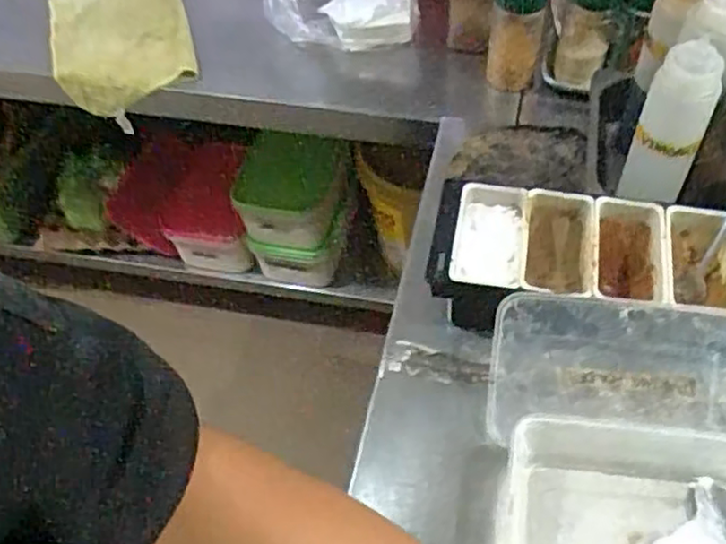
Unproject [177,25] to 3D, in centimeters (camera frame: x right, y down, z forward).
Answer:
(-24.5, -32.6, 96.7)

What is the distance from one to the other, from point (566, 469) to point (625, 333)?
144 millimetres

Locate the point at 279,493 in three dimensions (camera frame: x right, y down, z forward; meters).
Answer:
(-0.044, 0.118, 0.369)

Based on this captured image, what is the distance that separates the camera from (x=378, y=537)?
14.88 inches

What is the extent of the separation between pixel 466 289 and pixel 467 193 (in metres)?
0.117

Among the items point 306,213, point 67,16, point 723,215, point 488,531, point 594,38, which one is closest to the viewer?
point 488,531

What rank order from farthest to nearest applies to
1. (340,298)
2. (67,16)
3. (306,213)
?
(340,298) → (306,213) → (67,16)

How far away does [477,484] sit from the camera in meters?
0.652

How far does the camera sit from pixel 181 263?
58.34 inches

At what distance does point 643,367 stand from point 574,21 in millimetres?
516

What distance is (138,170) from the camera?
50.96 inches

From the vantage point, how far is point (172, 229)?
4.567 feet

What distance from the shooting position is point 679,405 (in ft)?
2.149

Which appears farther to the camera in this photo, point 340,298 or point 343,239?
point 340,298

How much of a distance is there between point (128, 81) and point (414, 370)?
0.564 metres

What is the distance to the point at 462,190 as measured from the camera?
0.754 metres

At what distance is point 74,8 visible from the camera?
100.5cm

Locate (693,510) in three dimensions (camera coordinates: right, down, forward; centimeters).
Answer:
(30.7, 22.2, 60.7)

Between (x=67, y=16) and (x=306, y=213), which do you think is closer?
(x=67, y=16)

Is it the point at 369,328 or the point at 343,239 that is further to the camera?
the point at 369,328

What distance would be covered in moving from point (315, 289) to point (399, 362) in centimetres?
74.5

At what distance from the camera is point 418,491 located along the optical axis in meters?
0.652

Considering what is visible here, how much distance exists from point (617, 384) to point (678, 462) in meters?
0.092
